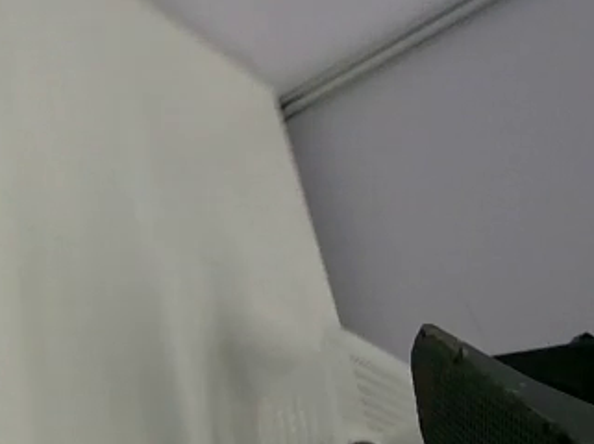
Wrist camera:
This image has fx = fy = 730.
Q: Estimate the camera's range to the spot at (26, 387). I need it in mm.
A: 448 millimeters
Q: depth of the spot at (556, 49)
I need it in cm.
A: 97.4 centimeters
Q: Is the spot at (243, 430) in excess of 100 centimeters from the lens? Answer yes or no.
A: no
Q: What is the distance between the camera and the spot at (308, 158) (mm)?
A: 1117 millimeters
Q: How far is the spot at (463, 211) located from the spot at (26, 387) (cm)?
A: 67.5 centimeters
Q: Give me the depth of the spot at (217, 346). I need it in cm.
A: 66.4 centimeters
